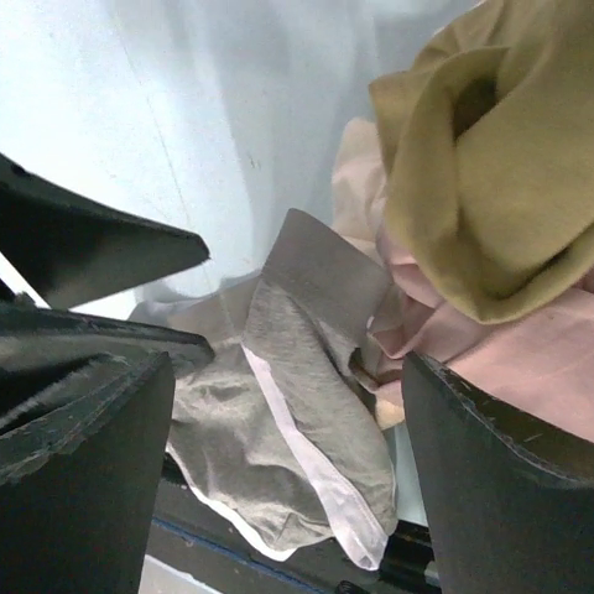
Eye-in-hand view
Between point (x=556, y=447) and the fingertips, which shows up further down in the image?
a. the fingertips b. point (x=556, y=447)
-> b
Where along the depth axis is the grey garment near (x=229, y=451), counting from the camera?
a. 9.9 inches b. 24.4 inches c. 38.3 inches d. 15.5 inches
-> d
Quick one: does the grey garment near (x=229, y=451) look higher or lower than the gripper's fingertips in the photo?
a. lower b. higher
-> a
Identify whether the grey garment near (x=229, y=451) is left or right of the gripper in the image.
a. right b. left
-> b
